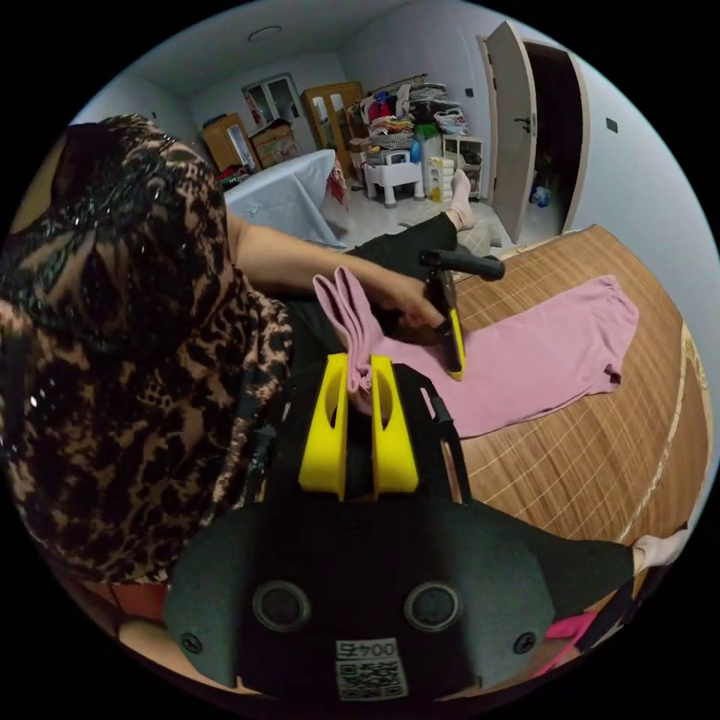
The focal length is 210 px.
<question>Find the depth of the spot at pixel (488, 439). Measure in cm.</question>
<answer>37 centimeters</answer>
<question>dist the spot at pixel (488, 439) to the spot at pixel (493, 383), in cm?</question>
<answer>12 centimeters</answer>
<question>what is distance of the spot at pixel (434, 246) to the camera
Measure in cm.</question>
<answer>63 centimeters</answer>
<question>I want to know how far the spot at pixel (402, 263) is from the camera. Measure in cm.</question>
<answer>53 centimeters</answer>
